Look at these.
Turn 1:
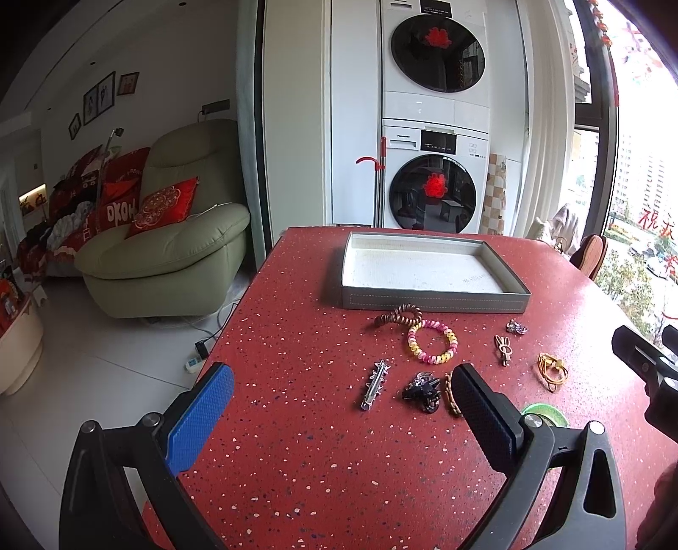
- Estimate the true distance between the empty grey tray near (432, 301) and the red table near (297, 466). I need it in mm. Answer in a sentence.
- The segment joining the empty grey tray near (432, 301) and the red table near (297, 466) has a length of 264 mm.
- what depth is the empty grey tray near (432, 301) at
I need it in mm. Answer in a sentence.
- The camera sees the empty grey tray near (432, 301) at a depth of 343 mm.
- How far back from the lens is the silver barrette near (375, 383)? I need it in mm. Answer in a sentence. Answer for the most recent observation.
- The range from the camera to the silver barrette near (375, 383) is 245 mm.
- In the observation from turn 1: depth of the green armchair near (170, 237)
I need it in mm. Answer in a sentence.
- The camera depth at the green armchair near (170, 237) is 881 mm.
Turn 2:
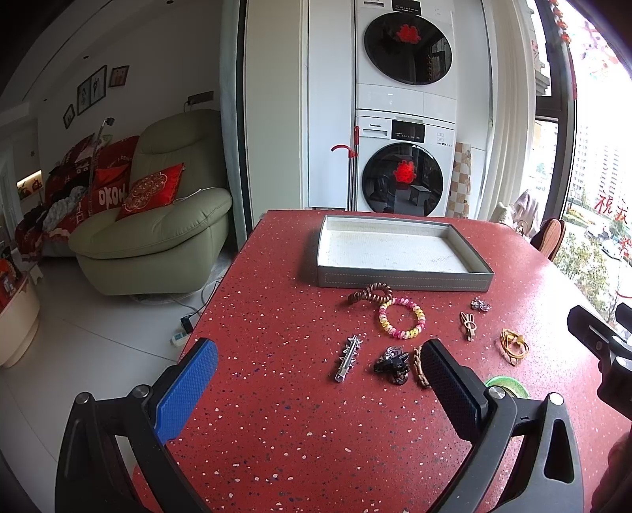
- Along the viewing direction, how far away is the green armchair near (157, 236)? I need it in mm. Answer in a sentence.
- The green armchair near (157, 236) appears at a camera distance of 859 mm.
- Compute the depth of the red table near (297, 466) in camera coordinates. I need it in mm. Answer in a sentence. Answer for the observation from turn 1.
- The camera depth at the red table near (297, 466) is 180 mm.
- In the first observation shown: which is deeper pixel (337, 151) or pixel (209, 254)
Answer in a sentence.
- As for pixel (337, 151) and pixel (209, 254), the farther away is pixel (337, 151).
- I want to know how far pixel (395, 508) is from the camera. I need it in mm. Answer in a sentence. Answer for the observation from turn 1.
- The photo places pixel (395, 508) at a depth of 144 mm.
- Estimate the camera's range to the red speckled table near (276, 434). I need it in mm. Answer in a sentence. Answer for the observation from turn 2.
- Judging by eye, the red speckled table near (276, 434) is 180 mm from the camera.
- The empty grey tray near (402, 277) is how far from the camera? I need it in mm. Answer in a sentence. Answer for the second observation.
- The camera is separated from the empty grey tray near (402, 277) by 339 mm.
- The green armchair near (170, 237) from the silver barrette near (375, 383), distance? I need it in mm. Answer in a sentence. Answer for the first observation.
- As the crow flies, the green armchair near (170, 237) to the silver barrette near (375, 383) is 1014 mm.
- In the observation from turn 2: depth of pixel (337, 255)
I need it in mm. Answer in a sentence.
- Pixel (337, 255) appears at a camera distance of 438 mm.
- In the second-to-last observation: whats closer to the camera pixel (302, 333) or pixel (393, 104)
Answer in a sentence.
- Measured from the camera, the closer of pixel (302, 333) and pixel (393, 104) is pixel (302, 333).
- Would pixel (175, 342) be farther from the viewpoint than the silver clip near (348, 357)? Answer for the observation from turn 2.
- Yes
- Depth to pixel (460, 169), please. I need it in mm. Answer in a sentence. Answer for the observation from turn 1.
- Looking through the camera, pixel (460, 169) is about 1197 mm away.
